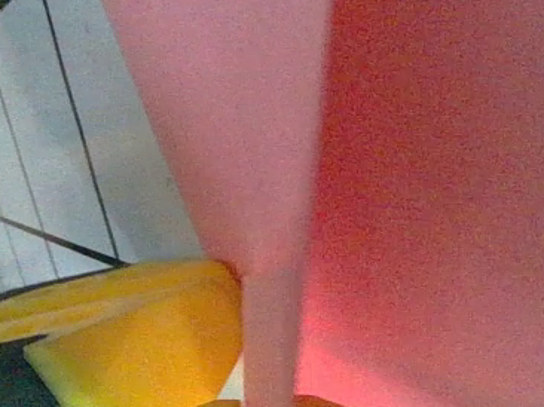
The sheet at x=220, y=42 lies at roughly 11cm from the camera.
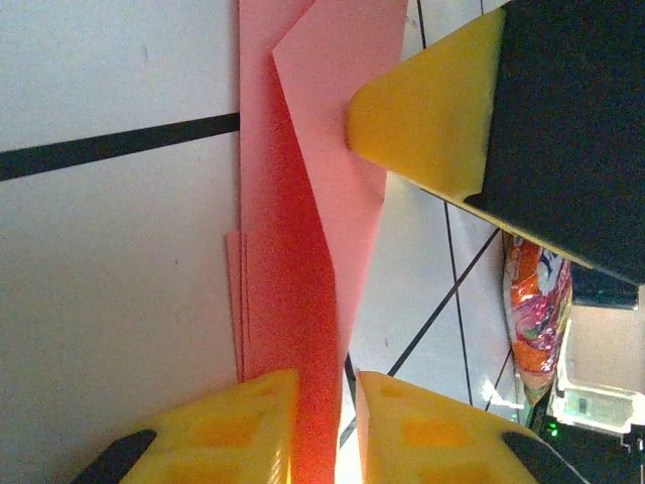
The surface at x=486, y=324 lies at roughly 25cm from the camera.
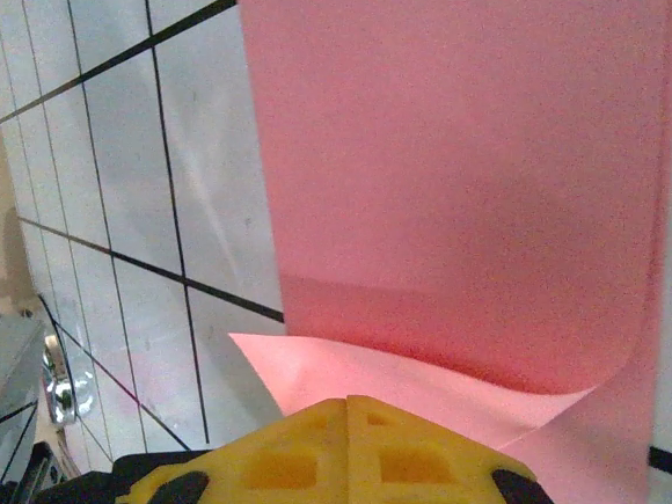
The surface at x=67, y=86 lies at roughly 28cm from the camera.
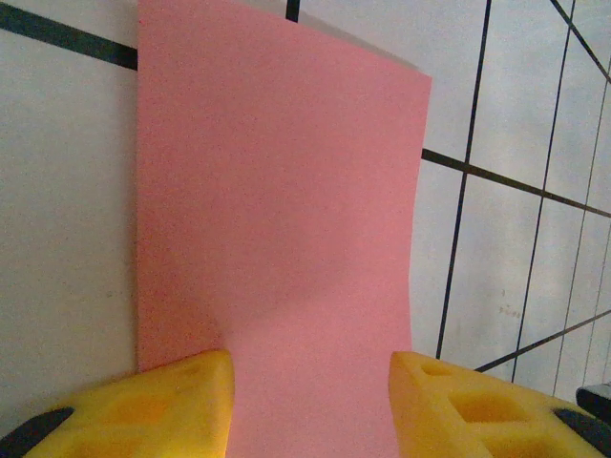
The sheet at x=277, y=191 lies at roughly 10cm from the camera.
